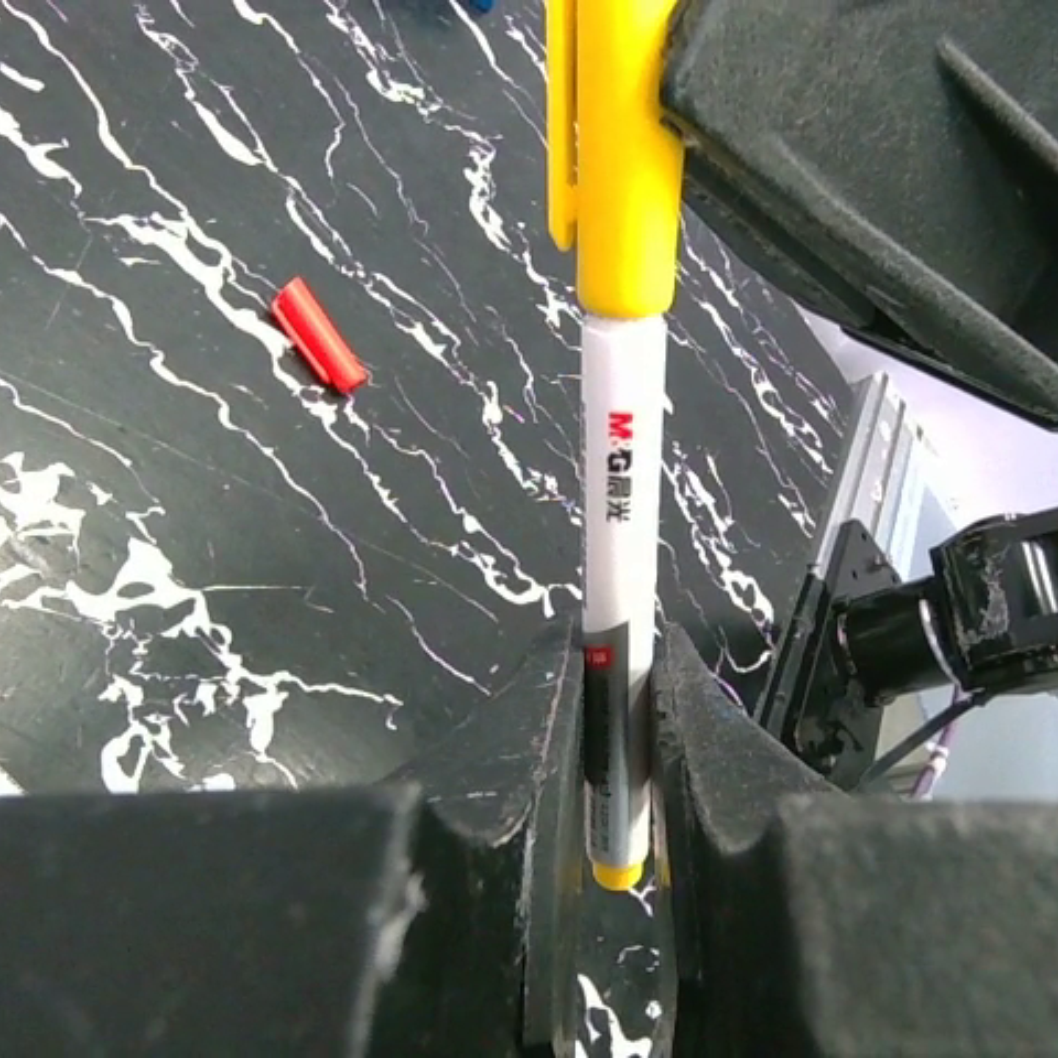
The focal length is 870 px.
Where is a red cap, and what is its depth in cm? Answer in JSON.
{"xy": [320, 336], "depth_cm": 30.3}
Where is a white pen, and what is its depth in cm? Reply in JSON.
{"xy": [613, 472], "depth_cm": 10.2}
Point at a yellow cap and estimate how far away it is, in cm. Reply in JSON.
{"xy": [607, 155], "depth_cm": 8.3}
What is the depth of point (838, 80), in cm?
8.9
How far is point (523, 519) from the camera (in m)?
0.360
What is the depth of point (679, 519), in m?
0.442
